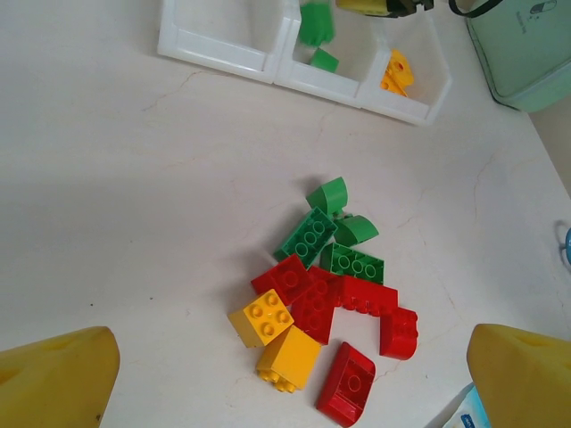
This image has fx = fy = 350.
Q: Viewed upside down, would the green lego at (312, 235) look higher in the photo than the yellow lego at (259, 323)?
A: no
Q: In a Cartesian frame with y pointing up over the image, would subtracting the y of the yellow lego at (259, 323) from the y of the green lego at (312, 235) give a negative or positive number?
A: positive
